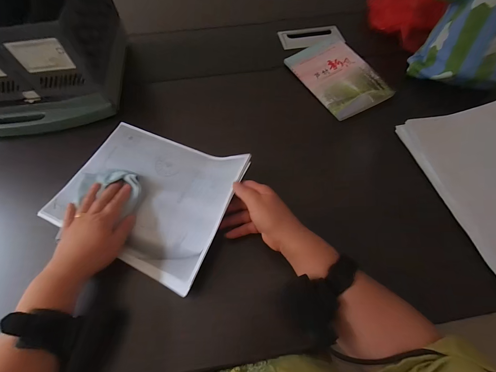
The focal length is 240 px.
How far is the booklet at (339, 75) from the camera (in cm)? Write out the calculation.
Edges: (284, 60), (394, 92)
Actual size ≈ 25.3 cm
Size in the image = √((394 − 284)² + (92 − 60)²) = 115 px
Distance = focal length × actual size ÷ size in the image = 240 × 25.3 ÷ 115 = 52.8 cm
